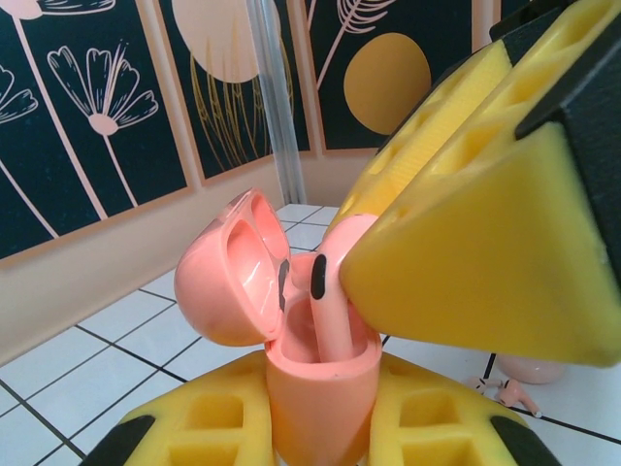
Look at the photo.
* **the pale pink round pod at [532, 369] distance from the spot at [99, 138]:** 0.618 m.
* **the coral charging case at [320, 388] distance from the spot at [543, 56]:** 0.064 m.
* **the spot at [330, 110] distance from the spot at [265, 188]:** 0.222 m.
